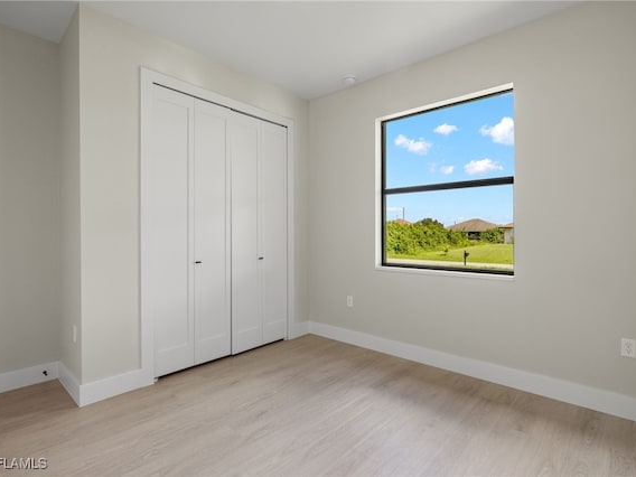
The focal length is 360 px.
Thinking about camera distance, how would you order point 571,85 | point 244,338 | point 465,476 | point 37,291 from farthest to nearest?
point 244,338
point 37,291
point 571,85
point 465,476

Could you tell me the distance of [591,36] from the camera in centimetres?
228

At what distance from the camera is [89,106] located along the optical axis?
2488 mm

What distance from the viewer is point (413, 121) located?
3393mm

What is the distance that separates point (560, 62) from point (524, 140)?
0.54m

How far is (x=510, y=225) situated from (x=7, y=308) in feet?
12.6

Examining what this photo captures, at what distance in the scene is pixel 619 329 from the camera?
7.22 feet

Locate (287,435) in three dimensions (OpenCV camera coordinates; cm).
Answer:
(-17, 112, 205)

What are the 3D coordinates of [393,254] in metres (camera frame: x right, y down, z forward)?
(0.76, 0.16, 3.56)

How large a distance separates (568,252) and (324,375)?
2.00m

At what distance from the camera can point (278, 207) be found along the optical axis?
12.5 feet

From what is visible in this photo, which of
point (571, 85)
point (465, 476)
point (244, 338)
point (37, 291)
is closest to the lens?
point (465, 476)

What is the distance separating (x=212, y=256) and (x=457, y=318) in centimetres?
216

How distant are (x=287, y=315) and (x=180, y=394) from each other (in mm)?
1490

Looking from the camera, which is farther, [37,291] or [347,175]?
[347,175]

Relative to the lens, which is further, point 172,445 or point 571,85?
point 571,85

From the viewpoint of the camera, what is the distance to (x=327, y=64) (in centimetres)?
323

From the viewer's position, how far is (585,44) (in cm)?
231

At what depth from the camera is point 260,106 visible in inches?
141

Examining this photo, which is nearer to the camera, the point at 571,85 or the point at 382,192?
the point at 571,85

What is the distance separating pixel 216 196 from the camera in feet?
10.5

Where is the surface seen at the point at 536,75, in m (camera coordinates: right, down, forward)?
(1.57, -1.16, 2.52)

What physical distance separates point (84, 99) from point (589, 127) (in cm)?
336
